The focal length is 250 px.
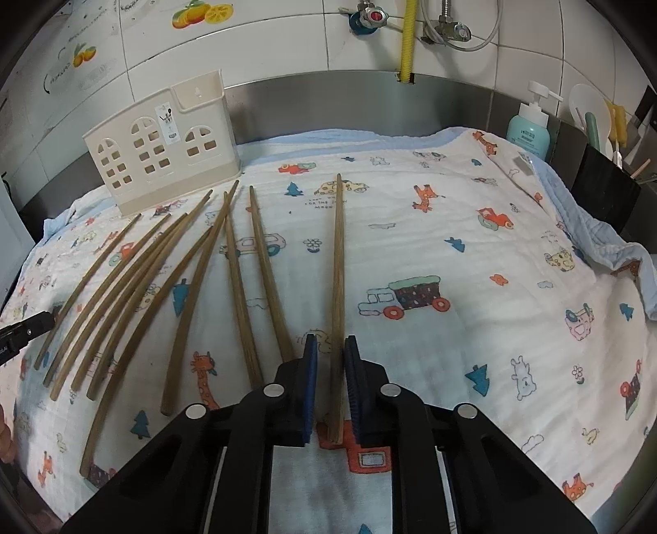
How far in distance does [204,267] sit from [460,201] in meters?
0.243

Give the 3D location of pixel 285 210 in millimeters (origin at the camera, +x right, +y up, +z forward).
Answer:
(-39, 63, 224)

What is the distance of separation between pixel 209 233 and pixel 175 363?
0.403 ft

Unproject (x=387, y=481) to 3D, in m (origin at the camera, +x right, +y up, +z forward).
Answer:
(0.027, -0.092, 0.086)

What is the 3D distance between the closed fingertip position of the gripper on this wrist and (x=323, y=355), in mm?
6

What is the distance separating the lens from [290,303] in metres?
0.157

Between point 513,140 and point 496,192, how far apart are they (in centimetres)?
11.3

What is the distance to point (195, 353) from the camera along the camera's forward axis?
0.136 m

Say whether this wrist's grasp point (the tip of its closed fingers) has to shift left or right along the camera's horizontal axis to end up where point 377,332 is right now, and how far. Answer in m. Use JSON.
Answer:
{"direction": "right", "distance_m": 0.027}

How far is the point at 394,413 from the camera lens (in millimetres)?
69

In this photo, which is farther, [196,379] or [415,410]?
[196,379]

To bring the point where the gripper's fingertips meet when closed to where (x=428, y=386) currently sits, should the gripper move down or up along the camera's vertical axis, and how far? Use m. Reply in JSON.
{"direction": "down", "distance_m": 0.019}

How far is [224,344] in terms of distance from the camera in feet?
0.460

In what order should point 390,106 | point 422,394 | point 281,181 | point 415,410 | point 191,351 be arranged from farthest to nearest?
point 390,106 → point 281,181 → point 191,351 → point 422,394 → point 415,410

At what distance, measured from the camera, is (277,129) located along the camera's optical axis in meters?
0.340

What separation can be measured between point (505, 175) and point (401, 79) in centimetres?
21.7

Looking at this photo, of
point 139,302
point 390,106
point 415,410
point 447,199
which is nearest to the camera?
point 415,410

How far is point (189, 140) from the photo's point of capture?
227 millimetres

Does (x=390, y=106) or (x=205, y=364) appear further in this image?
(x=390, y=106)

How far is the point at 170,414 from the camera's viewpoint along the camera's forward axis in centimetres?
10.9

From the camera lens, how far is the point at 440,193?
0.230 meters

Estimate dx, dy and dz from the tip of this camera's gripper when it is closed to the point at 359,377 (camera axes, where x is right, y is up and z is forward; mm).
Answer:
(11, 1, -42)

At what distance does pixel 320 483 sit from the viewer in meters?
0.088

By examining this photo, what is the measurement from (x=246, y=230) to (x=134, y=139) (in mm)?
197

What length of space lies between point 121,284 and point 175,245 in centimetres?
6.6

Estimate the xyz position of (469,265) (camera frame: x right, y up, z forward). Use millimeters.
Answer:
(105, 11, 167)

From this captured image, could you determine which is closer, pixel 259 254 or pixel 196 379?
pixel 196 379
